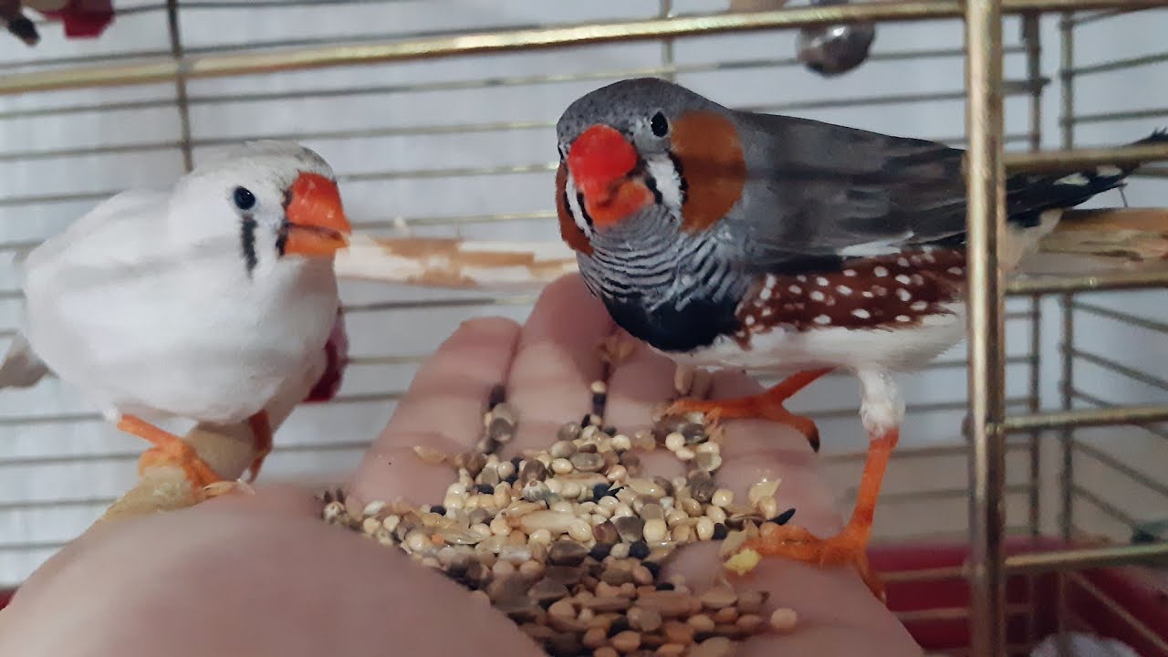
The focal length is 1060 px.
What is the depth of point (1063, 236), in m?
0.137
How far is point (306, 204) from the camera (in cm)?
13.6
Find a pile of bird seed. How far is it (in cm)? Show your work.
Location: (587, 537)
Edges: (328, 495), (793, 614)
Size in pixels = sqrt((793 - 328)^2 + (614 - 495)^2) = 480 px
Real size ≈ 6.3 cm
Distance = focal length * real size / size in pixels = 1060 * 6.3 / 480 = 13.9 cm
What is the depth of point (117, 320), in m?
0.140
